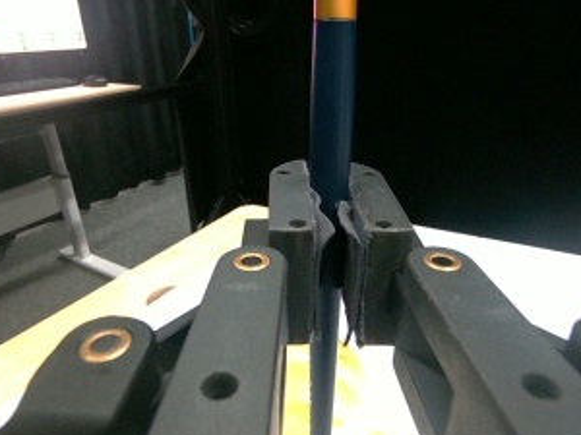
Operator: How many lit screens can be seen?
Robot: Just one.
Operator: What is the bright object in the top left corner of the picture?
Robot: It is a lit screen, apparently a computer monitor, standing on a desk.
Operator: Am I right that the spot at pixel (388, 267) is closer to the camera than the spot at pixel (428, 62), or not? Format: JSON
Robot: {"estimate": true}
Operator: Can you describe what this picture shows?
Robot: A dark gripper holds a dark blue stick-like object with an orange band upright over a table, with a desk and black curtains in the background.
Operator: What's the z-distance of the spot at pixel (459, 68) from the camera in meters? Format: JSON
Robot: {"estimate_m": 0.77}
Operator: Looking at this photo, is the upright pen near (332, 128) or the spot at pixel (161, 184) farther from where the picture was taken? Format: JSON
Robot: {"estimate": "spot at pixel (161, 184)"}
